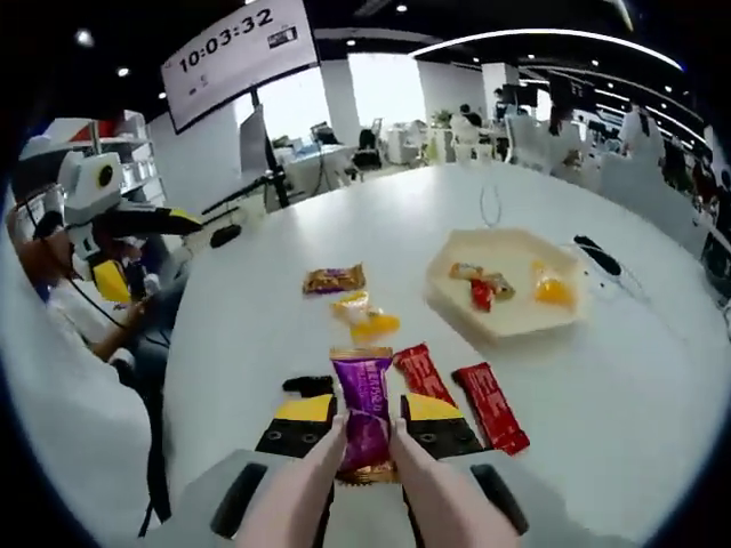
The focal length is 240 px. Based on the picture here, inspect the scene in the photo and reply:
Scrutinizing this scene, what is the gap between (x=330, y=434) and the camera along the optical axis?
0.072 m

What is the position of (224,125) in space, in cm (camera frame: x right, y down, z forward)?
(-238.0, -258.1, 278.0)

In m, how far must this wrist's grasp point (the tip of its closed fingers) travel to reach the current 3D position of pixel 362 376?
0.017

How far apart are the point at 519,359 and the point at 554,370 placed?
0.042 meters

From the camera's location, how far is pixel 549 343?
0.198m

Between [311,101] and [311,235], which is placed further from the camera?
[311,101]

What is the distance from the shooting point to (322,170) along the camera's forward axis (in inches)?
85.98

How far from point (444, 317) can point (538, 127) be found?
212.9cm

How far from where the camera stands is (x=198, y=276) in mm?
443

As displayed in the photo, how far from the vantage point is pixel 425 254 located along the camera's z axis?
36.0 cm

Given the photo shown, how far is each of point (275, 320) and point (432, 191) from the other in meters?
0.506

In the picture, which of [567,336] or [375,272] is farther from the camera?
[375,272]

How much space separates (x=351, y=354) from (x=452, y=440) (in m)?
0.094

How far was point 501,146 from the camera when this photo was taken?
298.4 centimetres

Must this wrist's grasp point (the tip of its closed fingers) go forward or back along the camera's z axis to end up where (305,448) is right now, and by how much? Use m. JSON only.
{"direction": "back", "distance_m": 0.066}

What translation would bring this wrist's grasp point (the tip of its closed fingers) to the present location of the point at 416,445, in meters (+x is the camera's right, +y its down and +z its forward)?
(0.003, -0.003, -0.064)

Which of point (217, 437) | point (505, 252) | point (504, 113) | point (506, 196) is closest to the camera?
point (217, 437)

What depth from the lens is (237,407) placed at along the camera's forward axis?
19.8cm

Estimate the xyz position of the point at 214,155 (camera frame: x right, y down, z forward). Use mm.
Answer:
(-2539, -2070, 2926)

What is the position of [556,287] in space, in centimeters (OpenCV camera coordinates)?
(22.5, 0.5, 22.8)

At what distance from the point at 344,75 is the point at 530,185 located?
16.558ft

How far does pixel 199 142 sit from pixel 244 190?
3.736 metres

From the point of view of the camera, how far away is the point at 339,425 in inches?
3.23

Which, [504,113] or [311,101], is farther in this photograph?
[311,101]

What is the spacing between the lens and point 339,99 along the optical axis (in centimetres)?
385.1

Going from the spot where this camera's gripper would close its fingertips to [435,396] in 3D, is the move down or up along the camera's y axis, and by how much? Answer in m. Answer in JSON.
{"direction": "down", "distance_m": 0.037}

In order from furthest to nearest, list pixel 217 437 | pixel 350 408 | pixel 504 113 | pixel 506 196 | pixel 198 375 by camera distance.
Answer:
1. pixel 504 113
2. pixel 506 196
3. pixel 198 375
4. pixel 217 437
5. pixel 350 408
